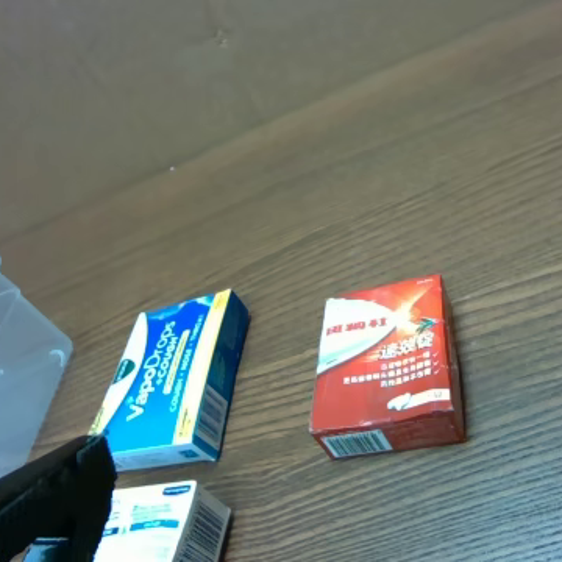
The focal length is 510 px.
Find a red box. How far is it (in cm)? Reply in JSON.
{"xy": [387, 367], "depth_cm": 25.6}
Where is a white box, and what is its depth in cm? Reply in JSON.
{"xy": [156, 523], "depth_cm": 23.2}
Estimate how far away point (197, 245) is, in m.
0.47
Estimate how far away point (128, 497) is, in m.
0.25
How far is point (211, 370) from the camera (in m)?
0.31
